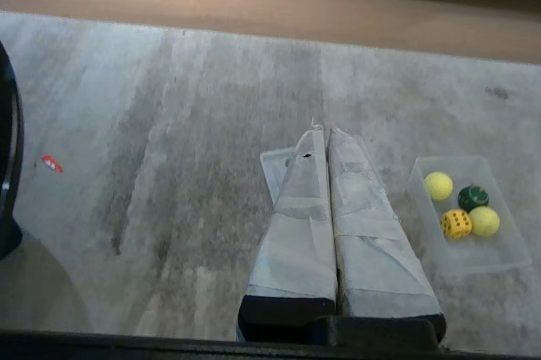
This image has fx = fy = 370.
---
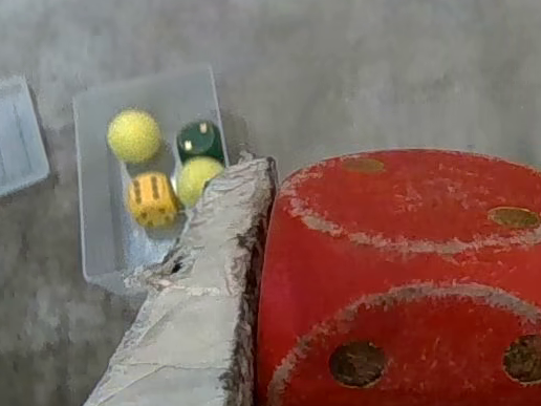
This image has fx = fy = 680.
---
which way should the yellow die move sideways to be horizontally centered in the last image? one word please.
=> right
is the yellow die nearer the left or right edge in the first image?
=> right
